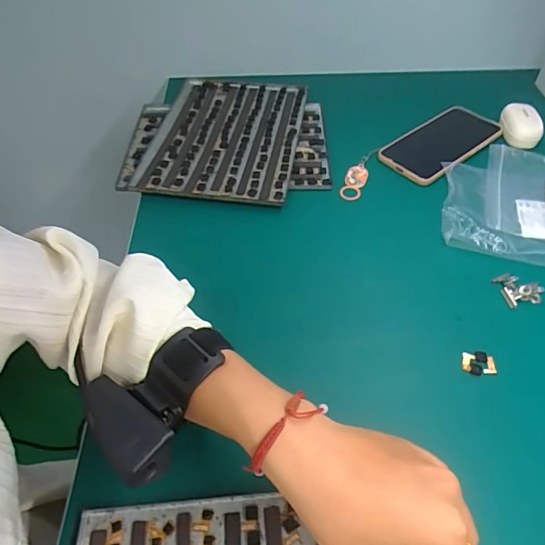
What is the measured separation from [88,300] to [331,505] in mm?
195

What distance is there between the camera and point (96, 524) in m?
0.294

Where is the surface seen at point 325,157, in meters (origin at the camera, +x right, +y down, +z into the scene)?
(0.064, -0.140, 0.540)

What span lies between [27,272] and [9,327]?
35 millimetres

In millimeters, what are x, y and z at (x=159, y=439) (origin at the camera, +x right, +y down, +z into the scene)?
(-63, 93, 249)

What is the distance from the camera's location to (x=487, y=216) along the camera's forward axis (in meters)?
0.467

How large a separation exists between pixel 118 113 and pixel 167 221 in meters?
0.247

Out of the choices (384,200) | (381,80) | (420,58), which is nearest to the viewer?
(384,200)

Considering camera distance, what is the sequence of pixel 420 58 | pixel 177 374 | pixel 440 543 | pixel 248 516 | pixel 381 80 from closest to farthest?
pixel 440 543 < pixel 177 374 < pixel 248 516 < pixel 381 80 < pixel 420 58

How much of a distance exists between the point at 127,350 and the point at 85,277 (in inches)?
2.34

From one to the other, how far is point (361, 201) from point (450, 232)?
99 millimetres

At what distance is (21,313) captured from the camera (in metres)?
0.264

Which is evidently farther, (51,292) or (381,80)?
(381,80)

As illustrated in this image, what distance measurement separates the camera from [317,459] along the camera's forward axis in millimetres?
234

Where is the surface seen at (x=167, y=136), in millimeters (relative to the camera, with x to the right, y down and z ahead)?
(-132, -171, 560)

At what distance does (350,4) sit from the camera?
0.559 meters

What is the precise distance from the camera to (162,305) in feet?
0.950

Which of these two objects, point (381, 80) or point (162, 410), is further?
point (381, 80)

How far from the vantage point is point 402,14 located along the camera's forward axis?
2.171ft

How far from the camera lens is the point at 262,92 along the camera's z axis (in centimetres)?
61.4

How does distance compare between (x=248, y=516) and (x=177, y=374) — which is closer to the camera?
(x=177, y=374)

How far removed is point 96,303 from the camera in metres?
0.296

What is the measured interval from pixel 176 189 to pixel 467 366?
343mm
